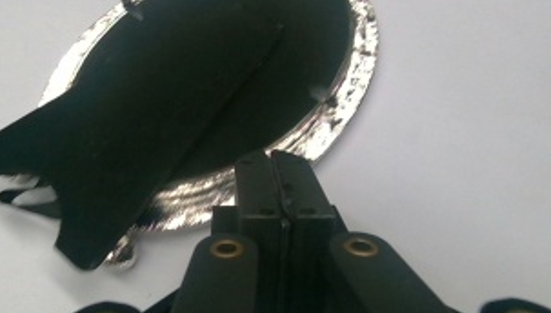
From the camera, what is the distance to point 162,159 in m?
0.144

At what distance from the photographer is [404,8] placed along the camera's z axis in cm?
21.0

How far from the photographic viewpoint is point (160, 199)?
0.453 ft

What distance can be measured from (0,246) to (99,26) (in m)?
0.110

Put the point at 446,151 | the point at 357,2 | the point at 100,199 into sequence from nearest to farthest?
the point at 100,199 → the point at 446,151 → the point at 357,2

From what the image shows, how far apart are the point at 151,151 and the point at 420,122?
0.112m

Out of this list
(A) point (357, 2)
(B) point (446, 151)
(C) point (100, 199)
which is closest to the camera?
(C) point (100, 199)

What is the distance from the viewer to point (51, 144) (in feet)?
0.485

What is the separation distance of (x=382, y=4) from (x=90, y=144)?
0.524 ft

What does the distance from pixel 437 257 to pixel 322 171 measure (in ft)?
0.164

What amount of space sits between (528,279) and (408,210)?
0.142 feet

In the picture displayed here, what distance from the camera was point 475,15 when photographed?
0.210 metres

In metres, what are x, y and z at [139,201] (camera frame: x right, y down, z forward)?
(-0.050, 0.016, 0.139)

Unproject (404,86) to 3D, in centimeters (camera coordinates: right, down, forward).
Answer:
(5.7, -3.1, 18.3)

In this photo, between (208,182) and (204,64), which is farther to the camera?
(204,64)

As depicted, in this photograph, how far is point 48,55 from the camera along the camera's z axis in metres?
0.178

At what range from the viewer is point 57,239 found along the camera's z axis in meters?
0.131

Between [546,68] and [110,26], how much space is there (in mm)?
205

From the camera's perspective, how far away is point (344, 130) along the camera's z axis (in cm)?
16.8

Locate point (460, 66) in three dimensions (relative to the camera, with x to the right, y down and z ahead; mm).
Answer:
(85, -41, 191)

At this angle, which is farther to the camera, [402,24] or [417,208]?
[402,24]

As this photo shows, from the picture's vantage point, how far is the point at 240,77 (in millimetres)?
167

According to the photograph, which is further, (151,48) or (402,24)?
(402,24)
